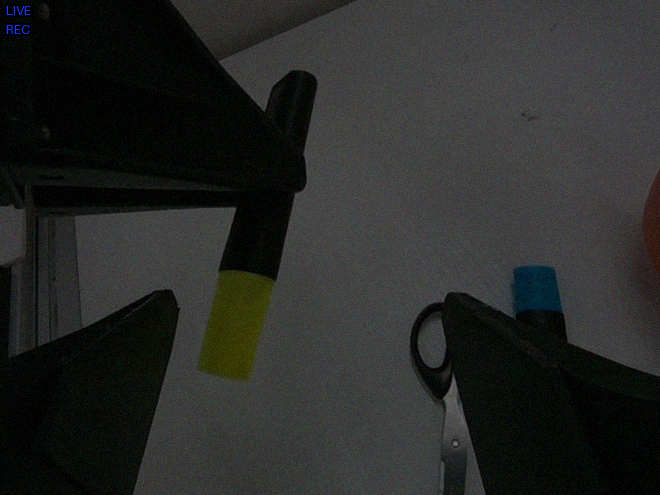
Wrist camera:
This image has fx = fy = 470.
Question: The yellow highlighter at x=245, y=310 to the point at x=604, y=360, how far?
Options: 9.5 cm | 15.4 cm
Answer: 9.5 cm

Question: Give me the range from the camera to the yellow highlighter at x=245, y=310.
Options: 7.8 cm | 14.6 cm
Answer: 14.6 cm

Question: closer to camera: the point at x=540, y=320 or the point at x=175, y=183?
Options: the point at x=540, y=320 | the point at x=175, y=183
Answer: the point at x=175, y=183

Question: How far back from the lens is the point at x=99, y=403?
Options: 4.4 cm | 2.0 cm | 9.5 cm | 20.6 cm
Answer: 9.5 cm

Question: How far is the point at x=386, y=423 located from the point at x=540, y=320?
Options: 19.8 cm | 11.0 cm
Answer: 11.0 cm

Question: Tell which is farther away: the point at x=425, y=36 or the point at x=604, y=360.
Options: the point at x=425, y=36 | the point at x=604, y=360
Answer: the point at x=425, y=36

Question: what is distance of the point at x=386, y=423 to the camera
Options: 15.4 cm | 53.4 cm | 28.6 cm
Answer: 28.6 cm

